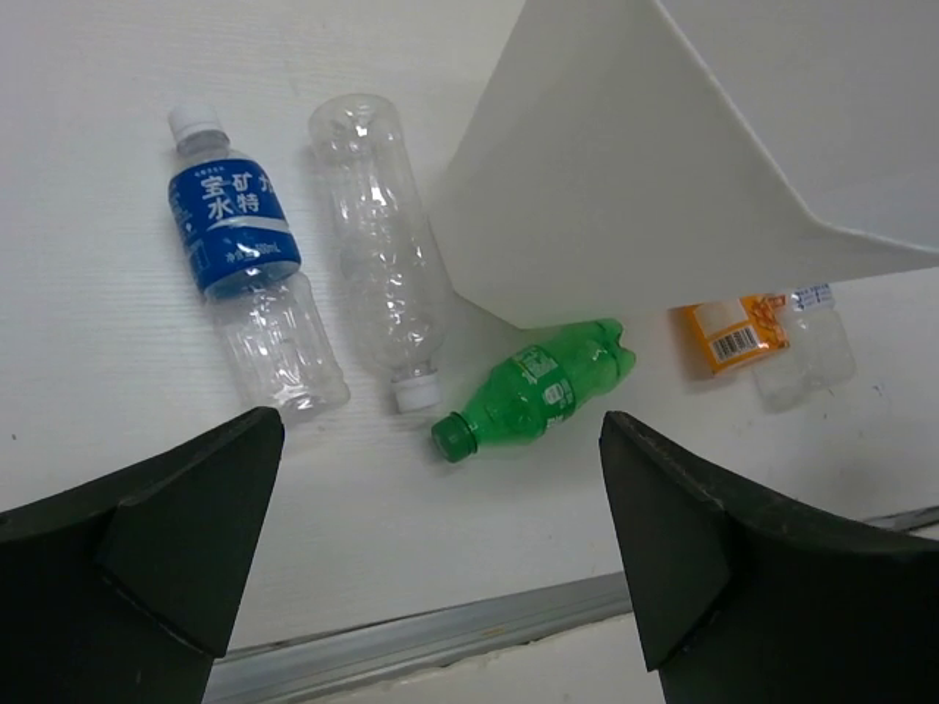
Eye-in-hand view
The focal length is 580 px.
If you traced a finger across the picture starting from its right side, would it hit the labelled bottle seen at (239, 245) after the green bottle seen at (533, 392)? yes
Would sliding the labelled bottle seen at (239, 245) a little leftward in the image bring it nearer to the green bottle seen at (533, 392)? no
